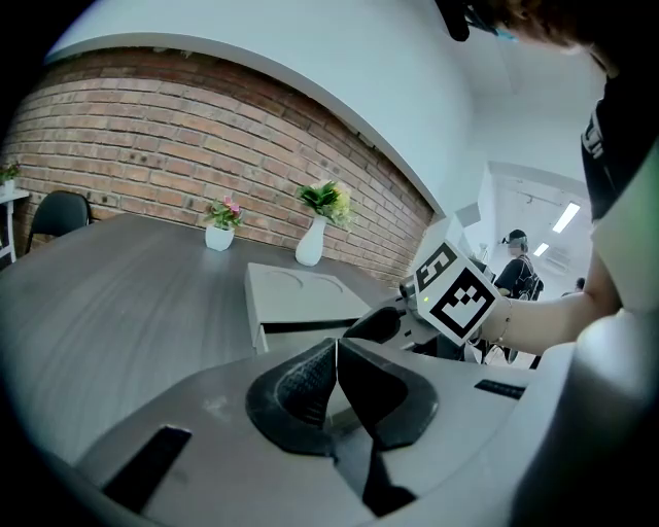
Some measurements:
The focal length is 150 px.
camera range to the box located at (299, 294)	27 cm
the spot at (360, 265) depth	101 cm
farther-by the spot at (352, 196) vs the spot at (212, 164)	36 cm
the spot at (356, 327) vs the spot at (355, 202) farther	the spot at (355, 202)
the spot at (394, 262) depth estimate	121 cm
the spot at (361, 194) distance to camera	81 cm
